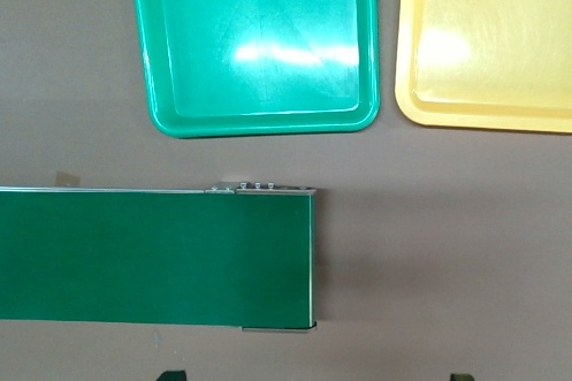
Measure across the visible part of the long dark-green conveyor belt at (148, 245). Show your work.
Real span: about 15.0 cm
Edge pixels: (148, 189), (148, 322)
Span in pixels = 322 - 189 = 133 px
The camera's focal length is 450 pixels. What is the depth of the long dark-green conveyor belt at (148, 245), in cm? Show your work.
Distance from the camera = focal length * real span / span in pixels = 450 * 15.0 / 133 = 50.8 cm
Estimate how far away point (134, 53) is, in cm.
49.6
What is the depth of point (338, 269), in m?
0.547
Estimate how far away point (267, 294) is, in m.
0.486
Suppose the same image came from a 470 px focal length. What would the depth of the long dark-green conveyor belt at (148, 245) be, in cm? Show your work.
Distance from the camera = focal length * real span / span in pixels = 470 * 15.0 / 133 = 53.0 cm
